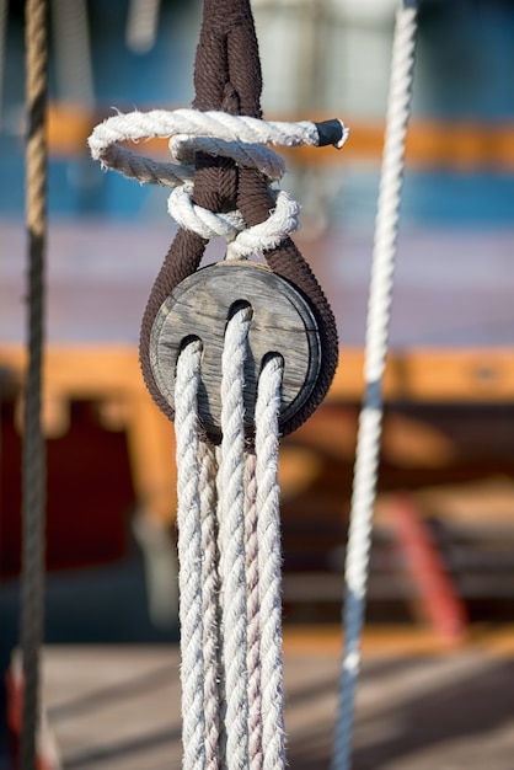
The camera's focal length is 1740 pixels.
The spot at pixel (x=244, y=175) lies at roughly 1046 millimeters from the camera.
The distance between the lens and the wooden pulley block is 1039 millimeters.
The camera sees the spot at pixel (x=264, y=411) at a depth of 1041 millimeters.
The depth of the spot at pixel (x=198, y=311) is 1037 millimeters.
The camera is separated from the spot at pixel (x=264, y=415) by 1041 millimeters.
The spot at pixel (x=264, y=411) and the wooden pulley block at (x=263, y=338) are 43 millimeters apart.
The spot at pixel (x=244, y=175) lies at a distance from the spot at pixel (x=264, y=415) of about 144 millimeters.
